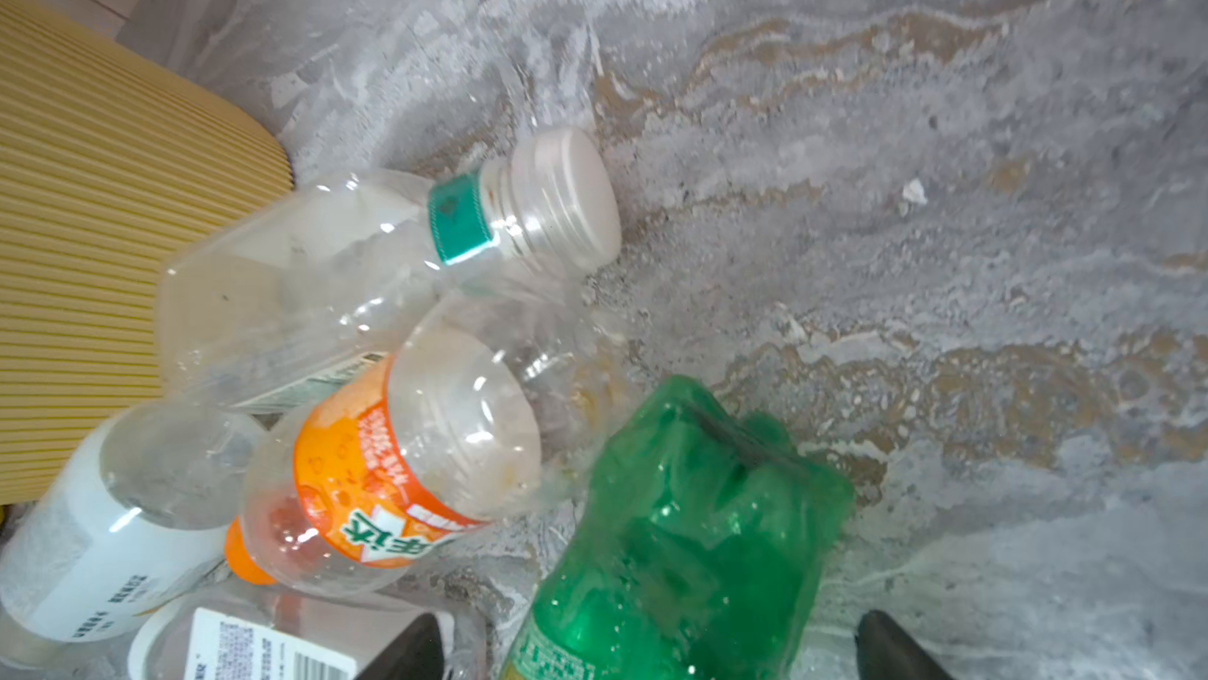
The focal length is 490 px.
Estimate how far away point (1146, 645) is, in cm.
10.4
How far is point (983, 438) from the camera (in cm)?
12.1
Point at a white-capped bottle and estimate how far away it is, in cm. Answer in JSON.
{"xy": [293, 301], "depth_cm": 15.7}
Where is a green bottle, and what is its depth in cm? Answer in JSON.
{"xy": [655, 645], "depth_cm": 10.7}
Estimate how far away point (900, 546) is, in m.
0.126
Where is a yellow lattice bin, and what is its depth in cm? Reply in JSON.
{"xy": [121, 160], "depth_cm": 20.2}
